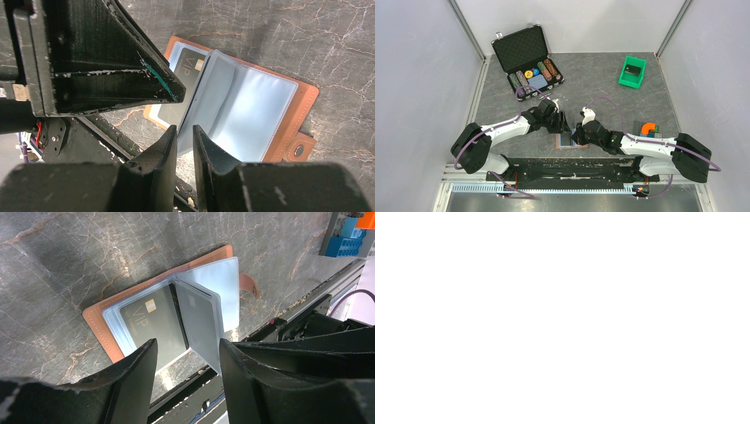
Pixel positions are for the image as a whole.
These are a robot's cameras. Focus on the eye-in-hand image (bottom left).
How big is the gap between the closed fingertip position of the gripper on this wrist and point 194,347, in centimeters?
6.2

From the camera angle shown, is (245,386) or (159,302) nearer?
(245,386)

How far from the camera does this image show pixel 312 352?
0.460 feet

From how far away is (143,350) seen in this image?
112 mm

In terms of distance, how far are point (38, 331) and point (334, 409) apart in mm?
167

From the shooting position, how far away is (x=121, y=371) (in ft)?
0.271

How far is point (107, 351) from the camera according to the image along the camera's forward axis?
6.72 inches

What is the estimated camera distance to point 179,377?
247mm

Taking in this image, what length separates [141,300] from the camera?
16.7cm

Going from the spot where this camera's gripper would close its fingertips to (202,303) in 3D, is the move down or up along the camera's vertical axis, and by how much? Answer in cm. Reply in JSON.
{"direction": "up", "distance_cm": 3.1}

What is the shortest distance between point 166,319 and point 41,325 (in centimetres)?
9.7

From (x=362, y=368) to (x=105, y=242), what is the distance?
0.200m

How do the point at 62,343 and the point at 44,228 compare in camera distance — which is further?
the point at 62,343

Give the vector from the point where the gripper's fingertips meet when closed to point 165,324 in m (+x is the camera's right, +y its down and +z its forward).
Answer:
(-0.023, -0.013, 0.040)

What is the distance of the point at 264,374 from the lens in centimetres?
7.9

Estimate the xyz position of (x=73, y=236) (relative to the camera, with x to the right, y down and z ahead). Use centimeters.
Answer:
(-7.7, -5.5, 12.5)

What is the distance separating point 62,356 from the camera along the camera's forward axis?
0.150 meters

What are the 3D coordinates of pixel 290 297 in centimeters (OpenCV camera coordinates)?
(18.2, -3.8, 34.7)

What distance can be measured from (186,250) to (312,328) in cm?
34.7

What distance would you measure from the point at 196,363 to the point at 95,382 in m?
0.196

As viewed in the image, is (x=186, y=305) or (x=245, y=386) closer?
(x=245, y=386)

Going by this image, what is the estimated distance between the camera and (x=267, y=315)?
0.319 metres

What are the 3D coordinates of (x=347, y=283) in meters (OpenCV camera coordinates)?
(0.427, -0.098, 0.515)

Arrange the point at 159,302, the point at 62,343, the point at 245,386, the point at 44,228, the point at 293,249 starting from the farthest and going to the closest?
the point at 293,249 → the point at 159,302 → the point at 62,343 → the point at 44,228 → the point at 245,386

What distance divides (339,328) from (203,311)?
34.1cm

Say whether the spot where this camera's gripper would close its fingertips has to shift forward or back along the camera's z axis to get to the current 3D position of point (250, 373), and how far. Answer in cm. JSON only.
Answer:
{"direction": "back", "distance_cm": 6.9}

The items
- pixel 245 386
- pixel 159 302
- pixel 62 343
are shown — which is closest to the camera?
pixel 245 386
